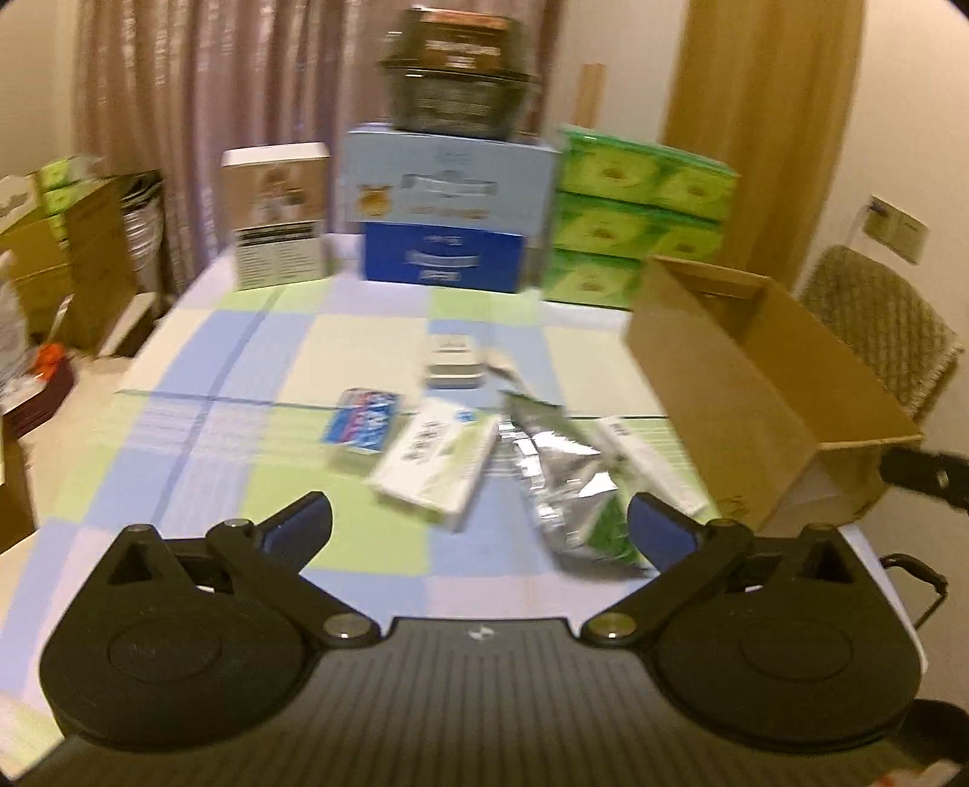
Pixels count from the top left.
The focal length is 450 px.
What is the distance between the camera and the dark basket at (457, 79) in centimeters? 45.3 cm
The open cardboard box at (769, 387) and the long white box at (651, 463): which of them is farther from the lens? the long white box
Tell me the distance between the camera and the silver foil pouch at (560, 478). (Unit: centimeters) 33.8 cm
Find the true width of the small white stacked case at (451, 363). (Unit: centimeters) 5.6 cm
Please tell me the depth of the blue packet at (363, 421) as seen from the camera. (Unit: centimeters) 36.5 cm
